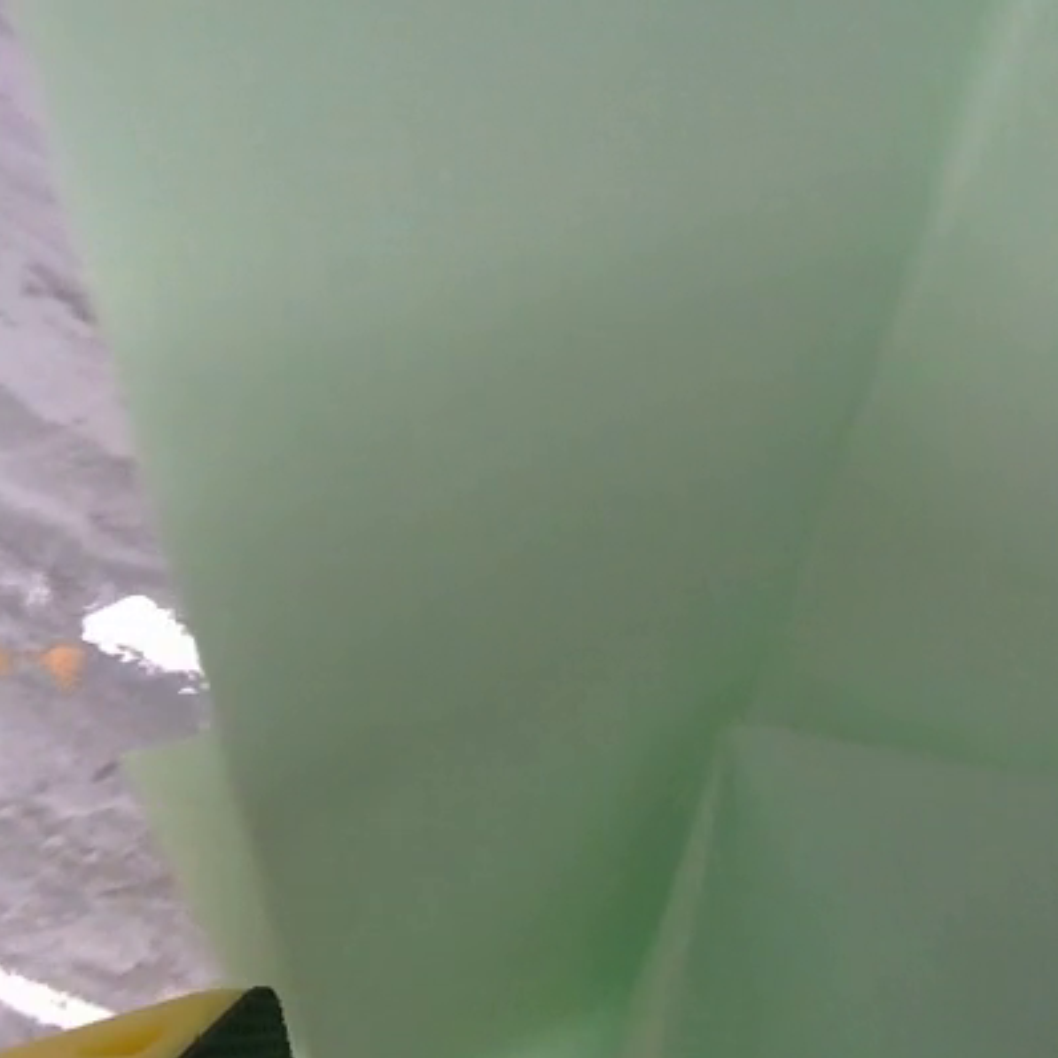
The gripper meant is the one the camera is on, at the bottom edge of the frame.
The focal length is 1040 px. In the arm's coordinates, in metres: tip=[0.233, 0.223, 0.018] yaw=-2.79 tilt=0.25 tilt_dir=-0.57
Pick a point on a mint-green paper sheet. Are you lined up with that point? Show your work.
Mint-green paper sheet: at (817, 506)
Spot straight below the gripper: (655, 965)
Offset right in the picture: about 0.016 m
Offset up in the picture: about 0.045 m
Picture right, in the arm's axes = (cos(yaw), sin(yaw)) = (cos(-2.79), sin(-2.79)) = (-0.939, -0.344)
Picture up, in the arm's axes = (-sin(yaw), cos(yaw)) = (0.344, -0.939)
Move = offset right * picture right + offset up * picture up = 0.016 * (-0.939, -0.344) + 0.045 * (0.344, -0.939) = (0.000, -0.048) m
New position = tip + move = (0.233, 0.223) + (0.000, -0.048) = (0.233, 0.175) m
Distance to move = sqrt(0.000^2 + (-0.048)^2) = 0.048 m
Lined up (within 0.02 m)? 0.048 >= 0.02, so no
